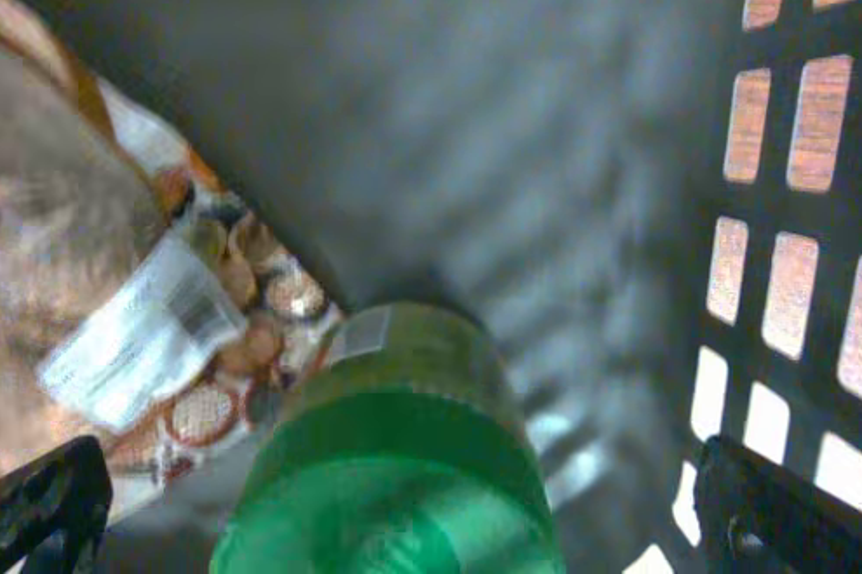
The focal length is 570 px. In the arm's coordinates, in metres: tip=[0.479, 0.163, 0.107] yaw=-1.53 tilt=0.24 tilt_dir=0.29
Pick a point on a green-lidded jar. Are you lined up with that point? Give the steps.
Green-lidded jar: pixel (387, 444)
Spot straight below the gripper: (406, 466)
Offset right in the picture ≈ -0.003 m
Offset up in the picture ≈ 0.005 m
Picture right, in the arm's axes = (cos(yaw), sin(yaw)) = (cos(-1.53), sin(-1.53)) = (0.041, -0.999)
Picture up, in the arm's axes = (-sin(yaw), cos(yaw)) = (0.999, 0.041)
Move = offset right × picture right + offset up × picture up = -0.003 × (0.041, -0.999) + 0.005 × (0.999, 0.041) = (0.005, 0.003) m
Goal = tip + move = (0.479, 0.163) + (0.005, 0.003) = (0.484, 0.166) m
Length of the move = √(0.005² + 0.003²) = 0.006 m
Lined up (within 0.02 m)? 0.006 < 0.02, so yes
